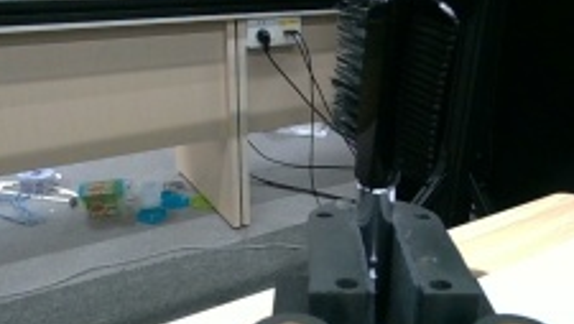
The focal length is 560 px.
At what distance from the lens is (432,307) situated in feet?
0.250

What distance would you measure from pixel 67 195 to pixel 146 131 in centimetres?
65.8

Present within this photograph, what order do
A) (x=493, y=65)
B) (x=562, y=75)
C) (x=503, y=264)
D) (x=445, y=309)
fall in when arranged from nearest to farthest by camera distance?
1. (x=445, y=309)
2. (x=503, y=264)
3. (x=562, y=75)
4. (x=493, y=65)

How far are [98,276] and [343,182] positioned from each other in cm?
97.2

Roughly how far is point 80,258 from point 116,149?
36.9 cm

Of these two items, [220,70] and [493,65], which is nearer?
[493,65]

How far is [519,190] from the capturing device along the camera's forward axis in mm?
1444

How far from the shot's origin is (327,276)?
0.275 feet

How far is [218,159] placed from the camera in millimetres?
1912

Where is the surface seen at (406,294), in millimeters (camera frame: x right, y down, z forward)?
(19, 21, 84)

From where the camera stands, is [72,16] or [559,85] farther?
[559,85]

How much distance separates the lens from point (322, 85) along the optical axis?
182.2 cm

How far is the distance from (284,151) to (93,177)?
2.626 feet

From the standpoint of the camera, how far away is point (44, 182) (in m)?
2.219

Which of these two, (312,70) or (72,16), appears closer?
(72,16)

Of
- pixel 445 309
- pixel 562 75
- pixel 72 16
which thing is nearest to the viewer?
pixel 445 309

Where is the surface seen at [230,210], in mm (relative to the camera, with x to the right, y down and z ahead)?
(-185, 166, 1880)

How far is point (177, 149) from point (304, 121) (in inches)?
24.56

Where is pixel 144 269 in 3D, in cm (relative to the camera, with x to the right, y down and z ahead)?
(-42.1, 32.0, 165.5)

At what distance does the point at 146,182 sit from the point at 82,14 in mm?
1281

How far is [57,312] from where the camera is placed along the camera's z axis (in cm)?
146.4

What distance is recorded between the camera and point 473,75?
139.9 cm

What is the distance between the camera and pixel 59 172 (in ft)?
7.622
